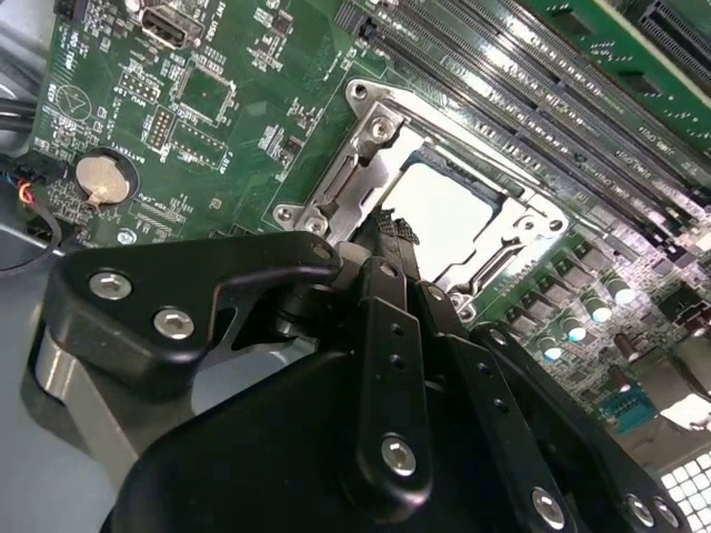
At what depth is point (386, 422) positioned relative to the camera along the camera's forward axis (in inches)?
2.64

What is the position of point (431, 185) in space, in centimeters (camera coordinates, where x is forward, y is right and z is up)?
(16.1, 2.9, 2.9)

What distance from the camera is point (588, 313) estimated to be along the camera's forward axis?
0.640ft

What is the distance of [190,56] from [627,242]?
0.181m

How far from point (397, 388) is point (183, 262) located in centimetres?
4.6

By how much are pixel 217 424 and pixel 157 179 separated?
13.6 cm

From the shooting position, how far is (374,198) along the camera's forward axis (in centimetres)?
16.5

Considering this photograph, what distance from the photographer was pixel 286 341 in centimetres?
10.9

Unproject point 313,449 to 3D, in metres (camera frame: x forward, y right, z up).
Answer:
(0.065, -0.006, -0.027)

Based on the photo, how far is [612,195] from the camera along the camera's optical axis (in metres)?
0.168

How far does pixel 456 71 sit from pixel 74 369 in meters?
0.135

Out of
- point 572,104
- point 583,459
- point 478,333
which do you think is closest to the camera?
point 583,459

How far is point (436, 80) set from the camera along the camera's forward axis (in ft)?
0.481

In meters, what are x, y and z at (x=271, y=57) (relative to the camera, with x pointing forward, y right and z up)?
(0.146, -0.027, 0.069)

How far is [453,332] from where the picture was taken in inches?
4.29

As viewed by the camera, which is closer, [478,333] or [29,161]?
[478,333]

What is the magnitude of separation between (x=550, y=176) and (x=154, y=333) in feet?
0.493

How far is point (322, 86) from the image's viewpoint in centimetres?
15.1

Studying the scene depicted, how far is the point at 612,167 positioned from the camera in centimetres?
16.2

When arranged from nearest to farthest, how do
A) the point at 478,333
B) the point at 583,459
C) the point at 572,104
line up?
the point at 583,459
the point at 478,333
the point at 572,104

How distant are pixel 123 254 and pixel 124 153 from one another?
4.28 inches

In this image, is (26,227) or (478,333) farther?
(26,227)

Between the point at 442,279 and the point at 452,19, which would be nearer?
the point at 452,19
